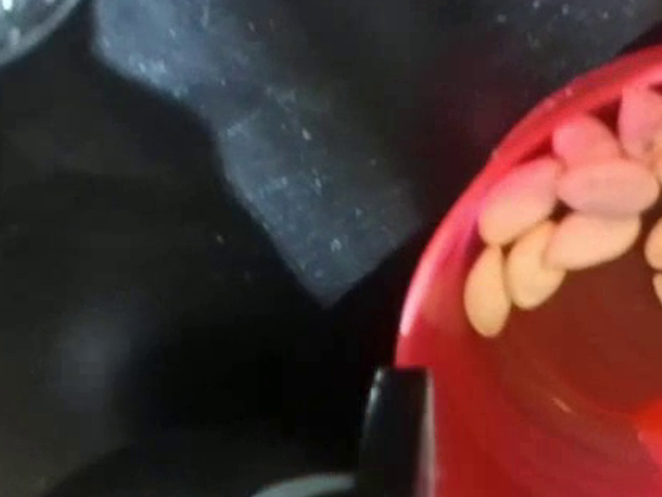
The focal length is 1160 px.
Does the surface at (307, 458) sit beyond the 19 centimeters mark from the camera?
Yep
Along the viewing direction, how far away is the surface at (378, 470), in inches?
It's roughly 5.1 inches from the lens.
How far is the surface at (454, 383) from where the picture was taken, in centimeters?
I'd say 22.2 centimeters.
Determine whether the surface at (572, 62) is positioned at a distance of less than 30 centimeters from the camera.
Yep
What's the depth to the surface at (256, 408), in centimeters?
26.3 centimeters, roughly.
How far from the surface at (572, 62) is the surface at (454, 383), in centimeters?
Approximately 6.5 centimeters.
